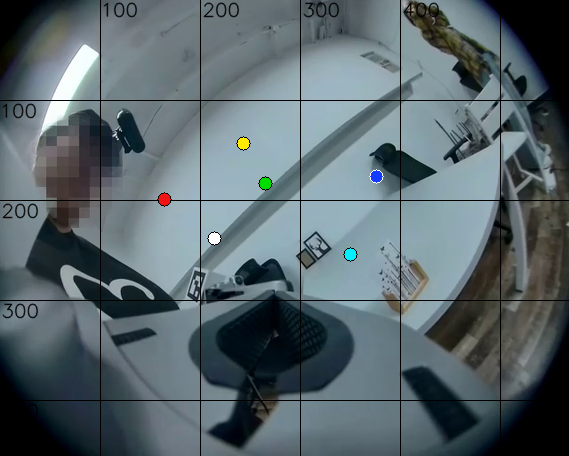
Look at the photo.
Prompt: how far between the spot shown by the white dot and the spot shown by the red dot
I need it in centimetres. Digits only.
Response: 91.4

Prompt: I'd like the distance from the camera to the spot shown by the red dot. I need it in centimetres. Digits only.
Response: 129.9

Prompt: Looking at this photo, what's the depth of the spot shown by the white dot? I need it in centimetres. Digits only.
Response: 115.2

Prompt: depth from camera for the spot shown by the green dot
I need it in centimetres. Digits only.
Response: 106.2

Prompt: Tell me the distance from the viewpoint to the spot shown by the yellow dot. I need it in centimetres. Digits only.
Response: 110.4

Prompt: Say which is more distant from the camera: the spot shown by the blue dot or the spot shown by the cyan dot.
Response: spot shown by the blue dot

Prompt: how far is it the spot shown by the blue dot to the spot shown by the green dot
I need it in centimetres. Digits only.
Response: 97.4

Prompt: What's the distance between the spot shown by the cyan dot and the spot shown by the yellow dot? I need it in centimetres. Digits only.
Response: 125.1

